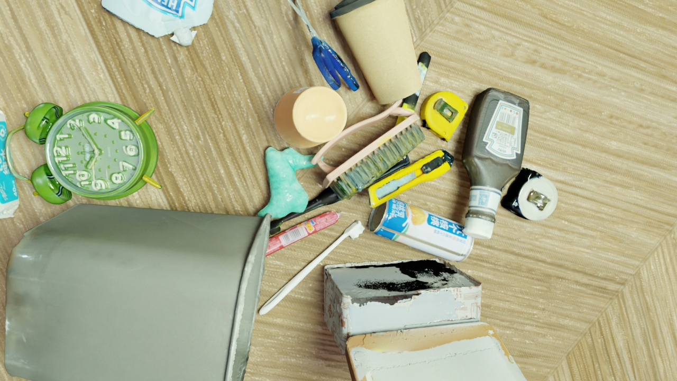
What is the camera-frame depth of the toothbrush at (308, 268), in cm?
64.5
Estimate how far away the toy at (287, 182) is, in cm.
61.1
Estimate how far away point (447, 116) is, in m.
0.634
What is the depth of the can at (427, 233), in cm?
64.9
